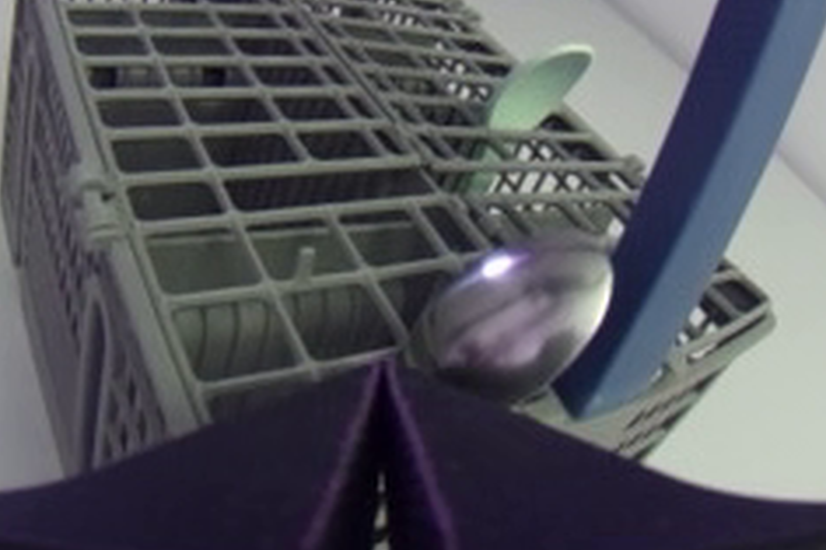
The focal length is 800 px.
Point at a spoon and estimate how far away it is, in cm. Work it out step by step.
Pixel: (509, 313)
Endpoints: (469, 262), (570, 364)
Apparent size = √((570 − 469)² + (364 − 262)²) = 144 px
True size ≈ 2.1 cm
Depth = focal length × true size ÷ apparent size = 800 × 2.1 ÷ 144 = 11.7 cm
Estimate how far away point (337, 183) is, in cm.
15.9
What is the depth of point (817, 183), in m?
0.625
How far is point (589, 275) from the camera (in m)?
0.112
